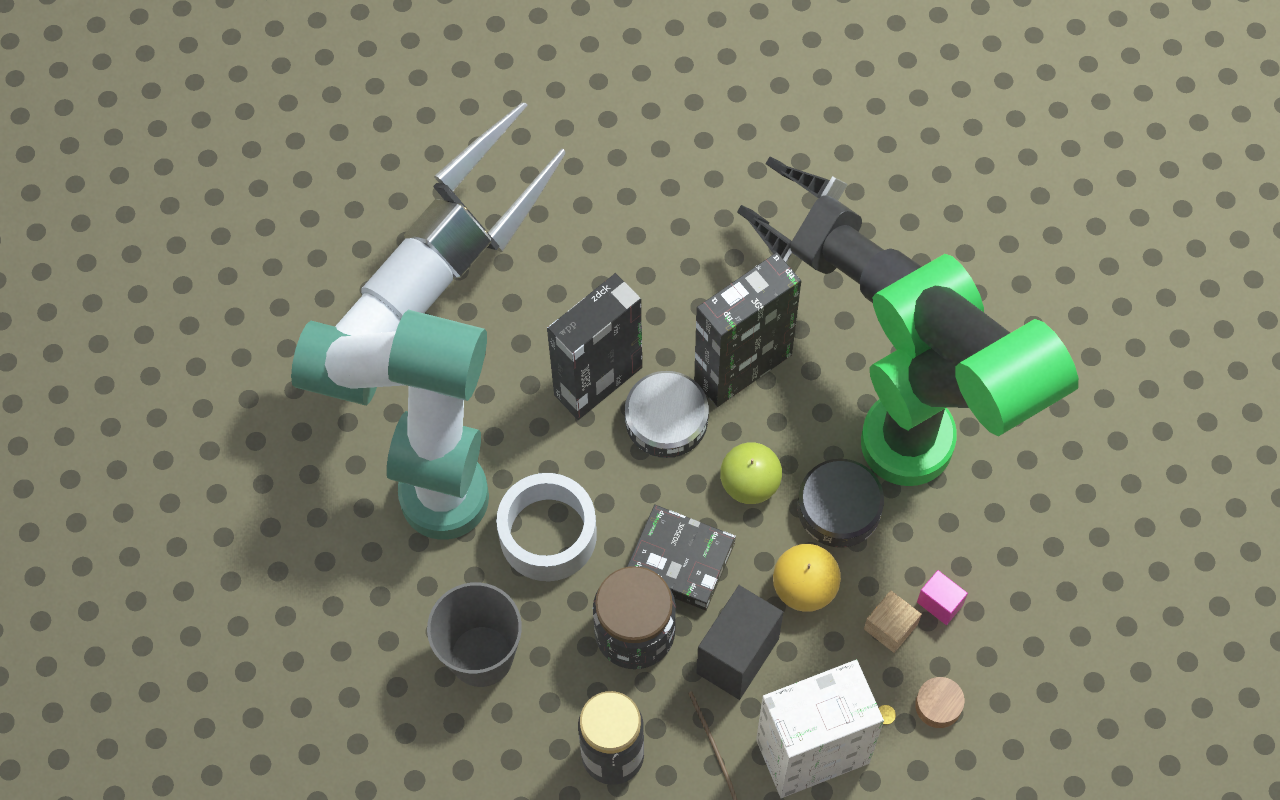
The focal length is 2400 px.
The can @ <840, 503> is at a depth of 2.4 metres.
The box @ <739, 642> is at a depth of 2.3 metres.
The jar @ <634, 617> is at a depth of 2.3 metres.
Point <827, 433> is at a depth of 2.5 metres.
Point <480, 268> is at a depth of 2.5 metres.
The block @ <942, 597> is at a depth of 2.3 metres.
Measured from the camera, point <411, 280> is 2.4 metres away.
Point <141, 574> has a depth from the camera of 2.4 metres.
